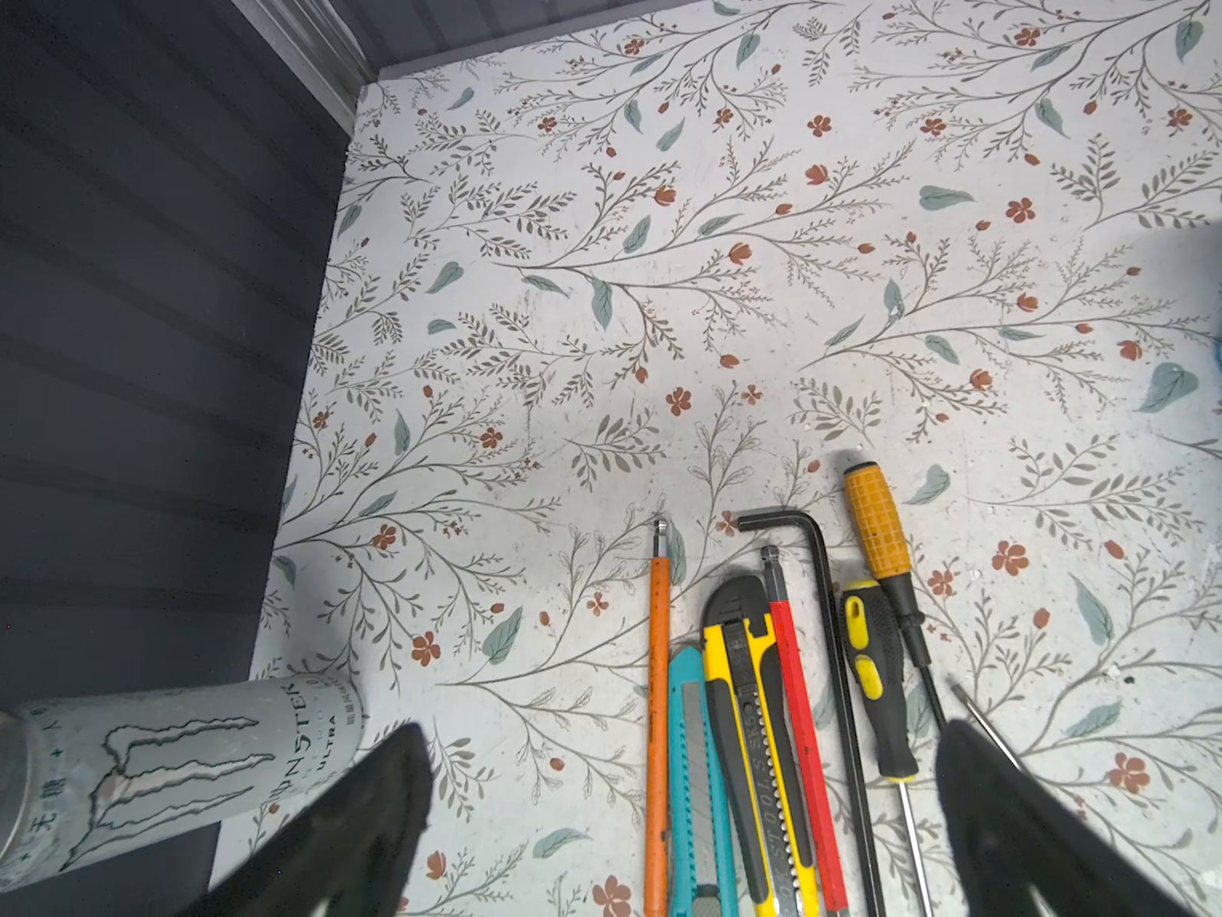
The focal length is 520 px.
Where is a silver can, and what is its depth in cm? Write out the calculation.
Location: (76, 778)
Opposite edges: (131, 694), (161, 839)
Apparent span = sqrt((161 - 131)**2 + (839 - 694)**2) = 148 px
Actual span ~ 5.5 cm
Depth = focal length * actual span / apparent span = 520 * 5.5 / 148 = 19.3 cm
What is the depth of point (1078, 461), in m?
0.27
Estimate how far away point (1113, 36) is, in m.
0.34
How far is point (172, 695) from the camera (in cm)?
22.2
